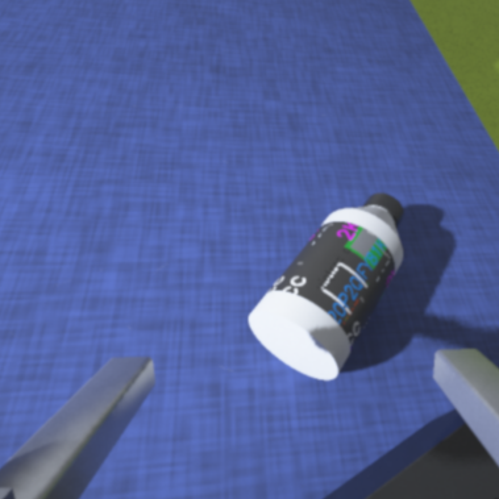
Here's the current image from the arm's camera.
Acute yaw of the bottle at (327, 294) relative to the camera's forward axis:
34°
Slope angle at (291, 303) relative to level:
20°
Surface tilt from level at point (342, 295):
20°
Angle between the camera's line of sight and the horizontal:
55°
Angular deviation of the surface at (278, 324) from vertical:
0°
